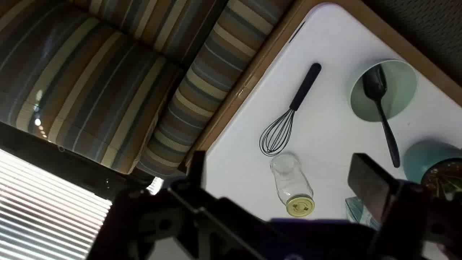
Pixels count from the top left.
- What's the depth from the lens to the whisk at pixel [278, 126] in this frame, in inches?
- Maybe 28.2 inches.
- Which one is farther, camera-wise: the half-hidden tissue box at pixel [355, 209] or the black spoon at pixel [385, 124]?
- It's the half-hidden tissue box.
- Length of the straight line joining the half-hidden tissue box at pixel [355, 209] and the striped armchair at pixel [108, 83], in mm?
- Around 814 millimetres, point to point.
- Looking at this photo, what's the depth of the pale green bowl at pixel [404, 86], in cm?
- 62.3 centimetres from the camera.
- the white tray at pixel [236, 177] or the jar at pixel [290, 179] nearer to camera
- The jar, by the look of it.
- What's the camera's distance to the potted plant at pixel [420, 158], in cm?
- Estimated at 72.3 centimetres.
